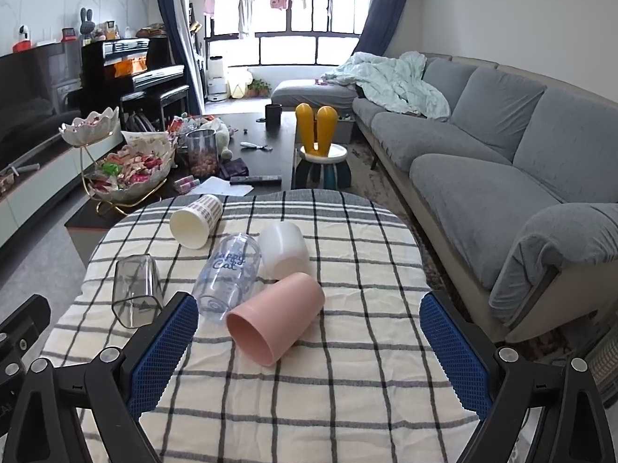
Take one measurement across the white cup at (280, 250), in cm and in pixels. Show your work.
True size ≈ 6.6 cm
Edges: (261, 255), (306, 244)
Size in the image = sqrt((306 - 261)^2 + (255 - 244)^2) = 46 px
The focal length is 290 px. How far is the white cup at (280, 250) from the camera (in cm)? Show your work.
Distance = focal length * true size / size in the image = 290 * 6.6 / 46 = 41.6 cm
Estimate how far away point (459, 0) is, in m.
1.869
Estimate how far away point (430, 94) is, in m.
1.932
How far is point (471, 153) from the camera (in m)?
1.255
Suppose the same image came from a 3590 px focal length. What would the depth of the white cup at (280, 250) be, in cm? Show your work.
Distance = focal length * true size / size in the image = 3590 * 6.6 / 46 = 515.1 cm
